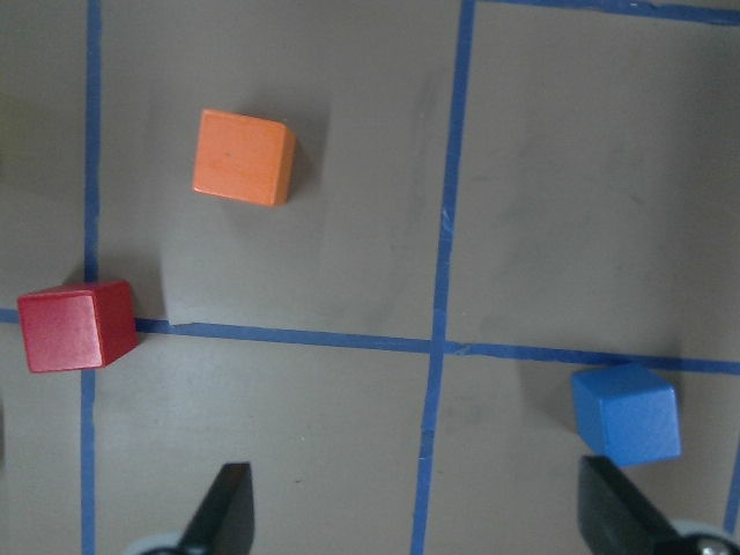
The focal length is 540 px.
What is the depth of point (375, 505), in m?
0.399
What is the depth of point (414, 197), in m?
0.367
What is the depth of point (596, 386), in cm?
35.9
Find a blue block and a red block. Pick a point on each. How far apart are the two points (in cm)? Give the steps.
Blue block: at (626, 405), depth ≈ 33.8 cm
Red block: at (78, 326), depth ≈ 32.6 cm
Difference in the image plane ≈ 34.2 cm
Depth difference = 33.8 - 32.6 = 1.2 cm
Straight-line distance = √(difference in the image plane² + depth difference²) = √(34.2² + 1.2²) = 34.2 cm
